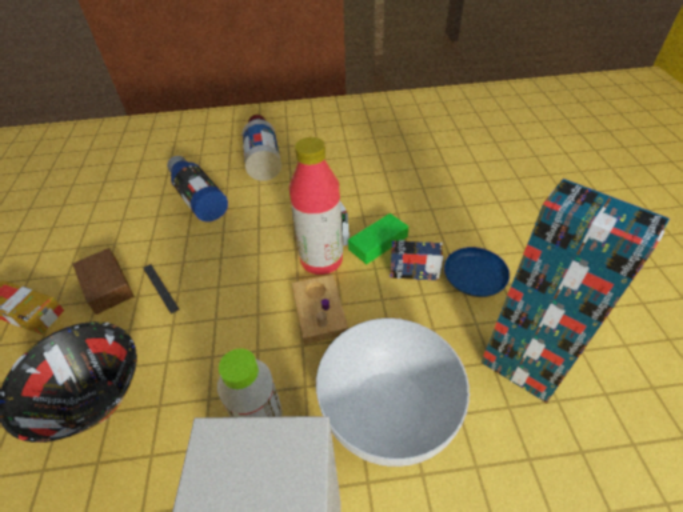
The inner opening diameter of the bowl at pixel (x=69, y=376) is 11.3 cm.
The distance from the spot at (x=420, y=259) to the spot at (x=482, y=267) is 8.8 cm.
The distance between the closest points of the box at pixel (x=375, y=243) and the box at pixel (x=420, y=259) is 2.0 cm.
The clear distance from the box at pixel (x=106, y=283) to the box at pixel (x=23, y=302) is 2.9 cm.
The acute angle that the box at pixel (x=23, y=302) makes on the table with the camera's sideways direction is 20 degrees.
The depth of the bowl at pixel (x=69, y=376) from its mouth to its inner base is 5.3 cm.
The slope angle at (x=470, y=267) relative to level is 0 degrees.
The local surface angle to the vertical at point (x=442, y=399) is 46 degrees.
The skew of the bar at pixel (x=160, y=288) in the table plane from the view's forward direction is 35 degrees.
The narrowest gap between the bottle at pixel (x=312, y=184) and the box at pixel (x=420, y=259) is 6.0 cm.
